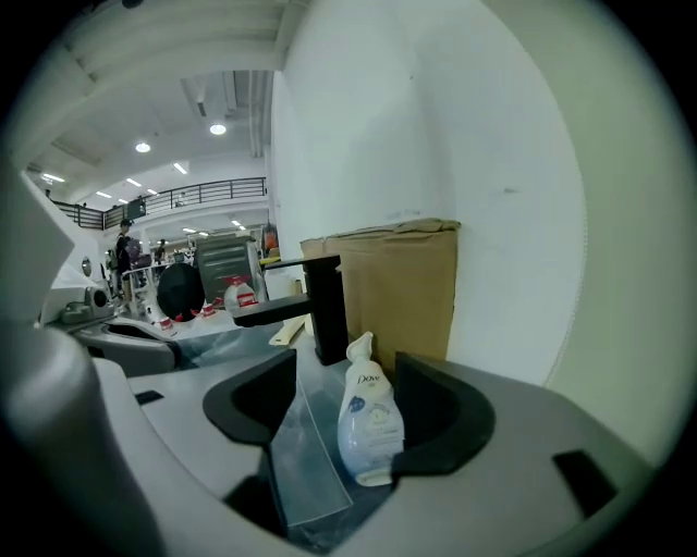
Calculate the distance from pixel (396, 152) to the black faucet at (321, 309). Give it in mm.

236 millimeters

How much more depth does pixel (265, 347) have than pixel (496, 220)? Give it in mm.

320 millimeters

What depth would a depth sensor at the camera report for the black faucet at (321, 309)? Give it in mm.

228 millimeters

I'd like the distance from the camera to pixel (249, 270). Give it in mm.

1344 millimeters

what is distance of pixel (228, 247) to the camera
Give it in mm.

1231 millimeters

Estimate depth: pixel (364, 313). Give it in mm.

257 millimeters

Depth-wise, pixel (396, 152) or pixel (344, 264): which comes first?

Pixel (396, 152)

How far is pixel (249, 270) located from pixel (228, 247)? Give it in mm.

276 millimeters

